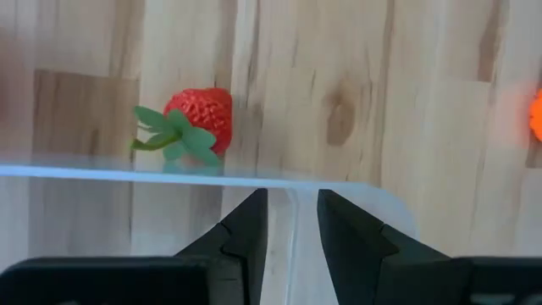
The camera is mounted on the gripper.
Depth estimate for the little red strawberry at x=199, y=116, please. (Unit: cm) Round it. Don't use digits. twelve centimetres
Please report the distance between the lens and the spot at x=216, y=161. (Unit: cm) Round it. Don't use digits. fourteen centimetres
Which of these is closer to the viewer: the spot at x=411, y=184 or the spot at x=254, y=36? the spot at x=254, y=36
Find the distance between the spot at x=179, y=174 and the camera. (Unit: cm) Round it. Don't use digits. thirteen centimetres
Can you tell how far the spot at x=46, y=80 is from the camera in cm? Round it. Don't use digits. twelve centimetres
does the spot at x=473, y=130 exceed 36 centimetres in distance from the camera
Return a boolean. false
